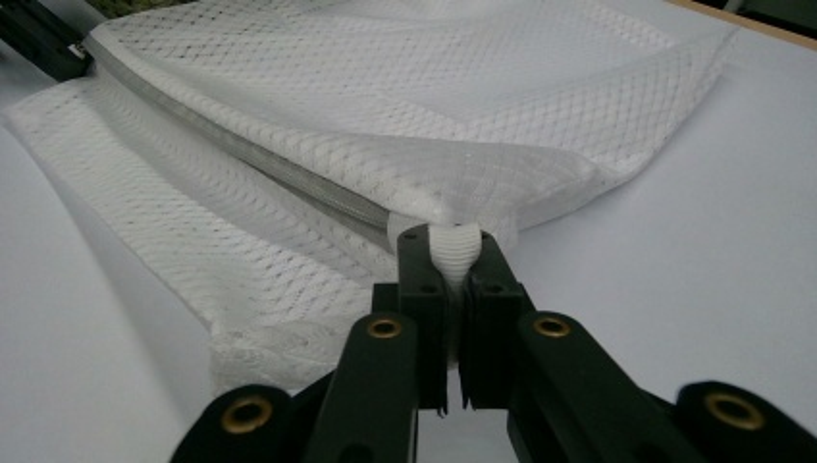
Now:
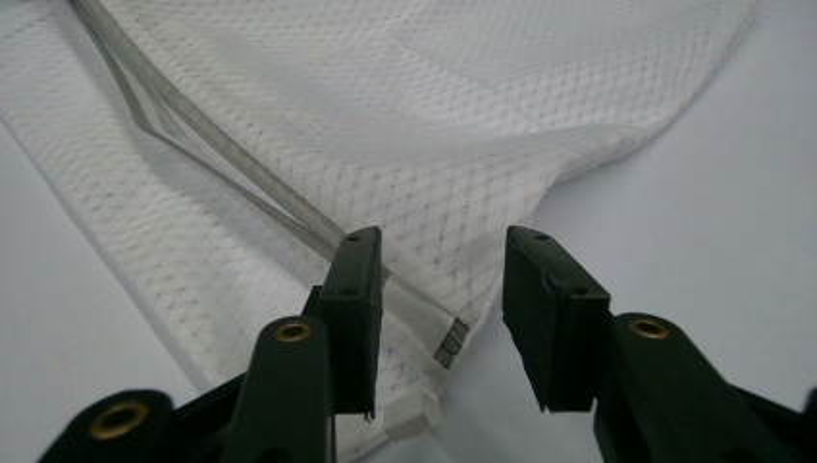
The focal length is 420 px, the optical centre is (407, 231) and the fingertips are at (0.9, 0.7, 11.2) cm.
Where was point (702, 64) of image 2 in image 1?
[673, 106]
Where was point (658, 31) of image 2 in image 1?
[631, 72]
